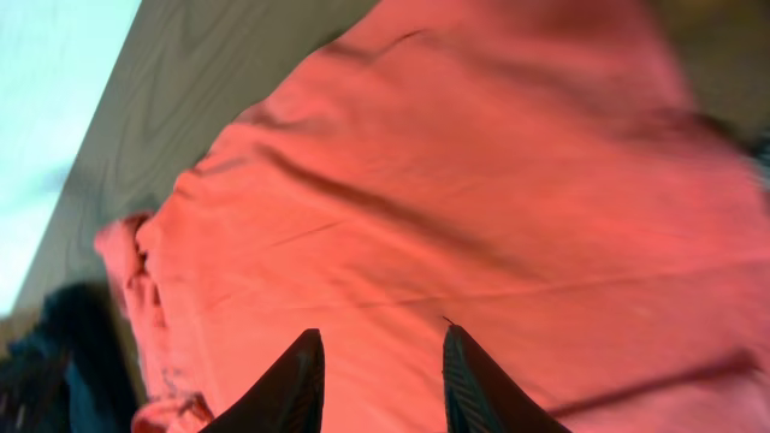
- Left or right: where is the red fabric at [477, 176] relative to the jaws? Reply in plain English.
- right
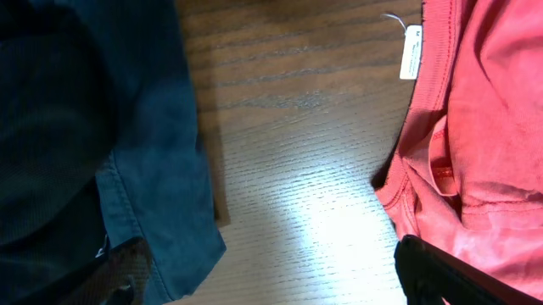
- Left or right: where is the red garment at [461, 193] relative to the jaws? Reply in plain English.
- right
